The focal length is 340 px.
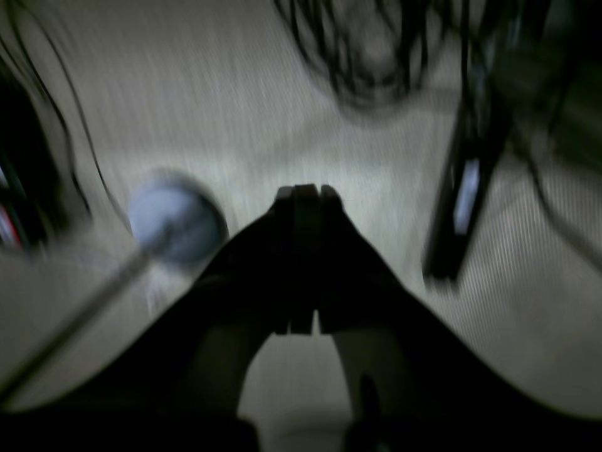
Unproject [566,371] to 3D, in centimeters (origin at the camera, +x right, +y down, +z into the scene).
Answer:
(25.2, 13.8, 31.3)

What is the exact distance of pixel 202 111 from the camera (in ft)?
0.97

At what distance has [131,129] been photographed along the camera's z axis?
0.32 m

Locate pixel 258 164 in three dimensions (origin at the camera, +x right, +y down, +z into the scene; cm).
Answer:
(-3.9, -5.5, 30.9)

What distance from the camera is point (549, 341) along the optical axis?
1.008 ft

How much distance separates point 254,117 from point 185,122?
0.06 metres

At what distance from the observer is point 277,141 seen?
29.7 centimetres

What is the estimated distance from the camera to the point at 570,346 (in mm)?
304

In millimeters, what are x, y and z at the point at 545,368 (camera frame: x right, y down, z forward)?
(234, 136, 317)

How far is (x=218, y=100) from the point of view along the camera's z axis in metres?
0.29

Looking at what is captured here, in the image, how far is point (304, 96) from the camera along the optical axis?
0.28 metres

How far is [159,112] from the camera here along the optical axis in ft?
1.00

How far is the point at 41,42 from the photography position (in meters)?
0.30
